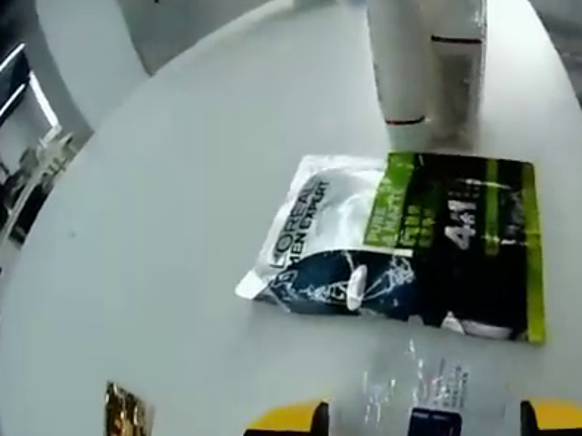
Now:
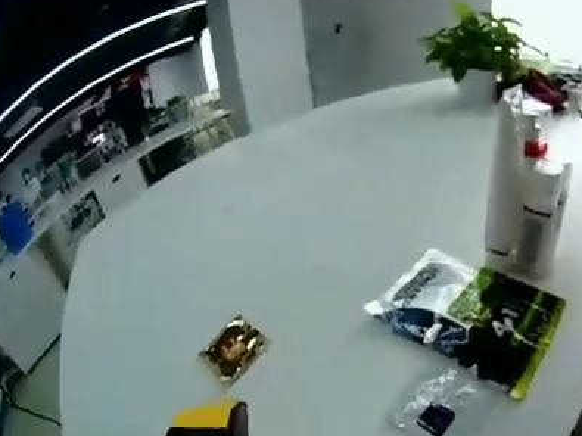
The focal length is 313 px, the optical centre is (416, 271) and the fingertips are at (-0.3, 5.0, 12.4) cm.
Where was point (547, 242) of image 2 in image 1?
[477, 87]
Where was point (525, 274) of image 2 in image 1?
[458, 143]
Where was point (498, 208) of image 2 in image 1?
[394, 50]
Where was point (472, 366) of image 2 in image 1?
[445, 318]
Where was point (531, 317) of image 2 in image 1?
[495, 202]
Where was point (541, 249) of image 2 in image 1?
[472, 99]
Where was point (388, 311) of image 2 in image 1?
[273, 280]
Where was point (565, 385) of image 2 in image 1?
out of view
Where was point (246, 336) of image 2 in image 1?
[127, 409]
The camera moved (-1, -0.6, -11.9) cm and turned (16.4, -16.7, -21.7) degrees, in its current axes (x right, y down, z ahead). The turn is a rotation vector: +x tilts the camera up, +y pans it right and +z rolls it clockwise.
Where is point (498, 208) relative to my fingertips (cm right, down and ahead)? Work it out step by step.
Same point in image 1: (394, 50)
Lens distortion: large, but it has little effect on this depth
Without the rotation = (394, 50) rotated by (-16.4, 16.7, 21.7) degrees = (543, 178)
Shift in x = 543 - 498 = 45 px
Pixels from centre = 543 - 416 = 127 px
Depth = (focal length × move right - pixels from centre × move ahead) / shift = (313 × (-1) - 127 × (-11.9)) / 45 = (-313 - (-1511.3)) / 45 = 1198.3 / 45 = 26.6 cm
Right of the camera ≈ 7.3 cm
Down from the camera ≈ -5.6 cm
Offset = (right, down, depth) - fingertips = (7.3, -5.6, 26.6) - (-0.3, 5.0, 12.4) = (7.6, -10.6, 14.2) cm
Between the fingers? no
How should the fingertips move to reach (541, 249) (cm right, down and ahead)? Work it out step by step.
Same point in image 1: (472, 99)
Lens distortion: large, but it has little effect on this depth
Without the rotation = (472, 99) rotated by (-16.4, 16.7, 21.7) degrees = (609, 237)
Shift in x = 609 - 541 = 68 px
Pixels from centre = 609 - 416 = 193 px
Depth = (focal length × move right - pixels from centre × move ahead) / shift = (313 × (-1) - 193 × (-11.9)) / 68 = (-313 - (-2296.7)) / 68 = 1983.7 / 68 = 29.2 cm
Right of the camera ≈ 12.5 cm
Down from the camera ≈ -2.2 cm
Offset = (right, down, depth) - fingertips = (12.5, -2.2, 29.2) - (-0.3, 5.0, 12.4) = (12.8, -7.2, 16.8) cm
Between the fingers? no
